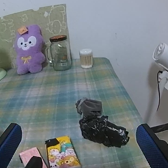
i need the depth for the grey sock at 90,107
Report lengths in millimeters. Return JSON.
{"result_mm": 320}
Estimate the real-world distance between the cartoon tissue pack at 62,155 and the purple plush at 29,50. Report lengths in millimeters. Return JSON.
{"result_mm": 476}
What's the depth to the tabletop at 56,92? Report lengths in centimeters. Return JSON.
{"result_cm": 45.5}
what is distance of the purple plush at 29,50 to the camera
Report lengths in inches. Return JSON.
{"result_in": 22.5}
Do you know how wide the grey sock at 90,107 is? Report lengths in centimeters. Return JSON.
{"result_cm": 6.1}
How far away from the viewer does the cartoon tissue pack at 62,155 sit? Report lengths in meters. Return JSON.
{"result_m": 0.226}
